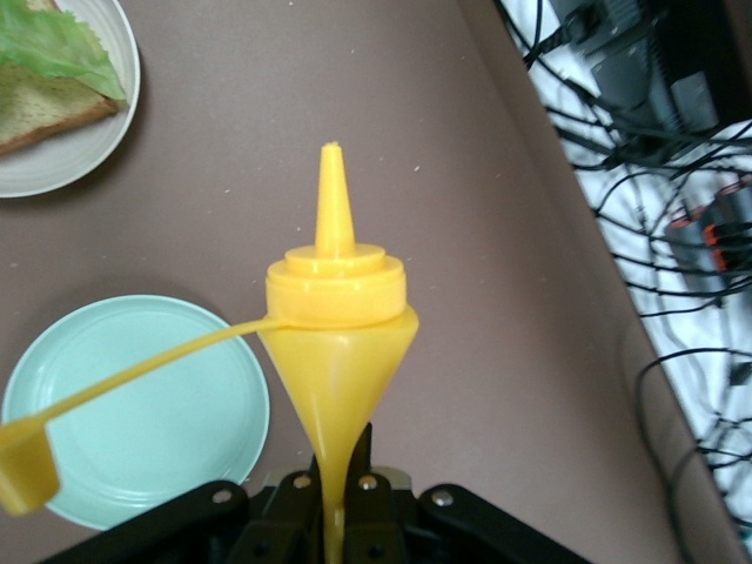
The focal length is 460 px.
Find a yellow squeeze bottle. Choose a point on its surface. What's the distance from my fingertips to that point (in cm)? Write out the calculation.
Where the fingertips would meet: pixel (349, 449), depth ≈ 16.4 cm
Yellow squeeze bottle: pixel (341, 341), depth ≈ 11.3 cm
Forward = object depth - fingertip depth = 11.3 - 16.4 = -5.1 cm
Right of the fingertips ≈ 0.1 cm
Down from the fingertips ≈ -4.6 cm
Straight-line distance = √(forward² + right² + down²) = √((-5.1)² + 0.1² + (-4.6)²) = 6.9 cm
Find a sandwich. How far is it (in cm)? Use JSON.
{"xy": [59, 76], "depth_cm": 33.7}
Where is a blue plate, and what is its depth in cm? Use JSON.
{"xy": [186, 425], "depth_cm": 39.3}
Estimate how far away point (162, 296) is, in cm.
36.5
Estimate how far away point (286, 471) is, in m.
0.123
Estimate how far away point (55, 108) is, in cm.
34.1
